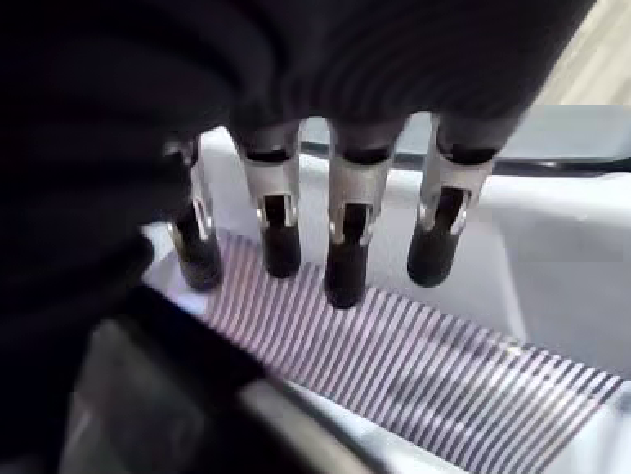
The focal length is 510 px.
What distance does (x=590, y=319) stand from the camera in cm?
21.7

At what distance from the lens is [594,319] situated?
0.708ft

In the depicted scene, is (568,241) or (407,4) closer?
(407,4)

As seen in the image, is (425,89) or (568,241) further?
(568,241)

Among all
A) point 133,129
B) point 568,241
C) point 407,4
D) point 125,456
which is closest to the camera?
point 133,129

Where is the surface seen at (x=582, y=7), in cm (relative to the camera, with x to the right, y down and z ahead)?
(4.6, -3.9, 9.9)

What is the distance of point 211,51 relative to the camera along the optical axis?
0.068 m

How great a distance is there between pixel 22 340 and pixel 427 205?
100mm

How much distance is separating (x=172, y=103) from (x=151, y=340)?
0.201 ft

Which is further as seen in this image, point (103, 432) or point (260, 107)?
point (103, 432)

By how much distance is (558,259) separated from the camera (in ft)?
0.672

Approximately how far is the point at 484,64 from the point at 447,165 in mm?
33

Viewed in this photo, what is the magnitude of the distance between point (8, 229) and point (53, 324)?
0.013 m

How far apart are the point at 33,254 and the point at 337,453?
0.070 metres

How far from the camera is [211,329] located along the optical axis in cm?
12.0

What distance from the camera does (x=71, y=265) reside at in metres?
0.068

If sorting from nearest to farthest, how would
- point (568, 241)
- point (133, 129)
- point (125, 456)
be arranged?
point (133, 129) → point (125, 456) → point (568, 241)

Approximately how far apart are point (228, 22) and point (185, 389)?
0.076 meters

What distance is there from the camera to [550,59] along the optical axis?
3.63 inches

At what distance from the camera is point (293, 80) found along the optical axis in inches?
2.94

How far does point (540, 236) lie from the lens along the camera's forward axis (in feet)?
0.665

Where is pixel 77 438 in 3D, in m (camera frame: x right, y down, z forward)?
(-0.054, 0.045, 0.108)

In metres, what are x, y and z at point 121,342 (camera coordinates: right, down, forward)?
(-0.044, 0.024, 0.111)
